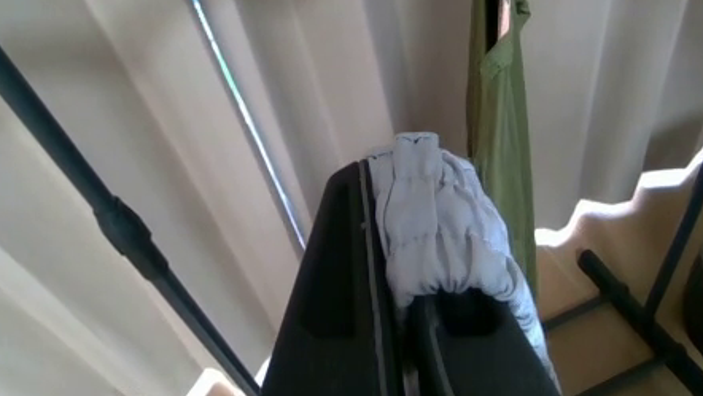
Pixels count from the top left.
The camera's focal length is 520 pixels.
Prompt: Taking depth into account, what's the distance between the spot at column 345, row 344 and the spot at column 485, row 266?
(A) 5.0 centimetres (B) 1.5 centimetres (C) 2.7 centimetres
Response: C

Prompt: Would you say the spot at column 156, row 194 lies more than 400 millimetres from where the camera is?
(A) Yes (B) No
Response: A

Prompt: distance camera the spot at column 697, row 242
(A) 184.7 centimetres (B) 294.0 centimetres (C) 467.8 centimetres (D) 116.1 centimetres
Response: D

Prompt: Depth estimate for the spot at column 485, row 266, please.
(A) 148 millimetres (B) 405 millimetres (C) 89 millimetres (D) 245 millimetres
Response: C

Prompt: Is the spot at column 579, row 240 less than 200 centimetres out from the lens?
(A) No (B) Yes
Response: B

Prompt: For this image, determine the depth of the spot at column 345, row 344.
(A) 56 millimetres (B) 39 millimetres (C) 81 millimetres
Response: C

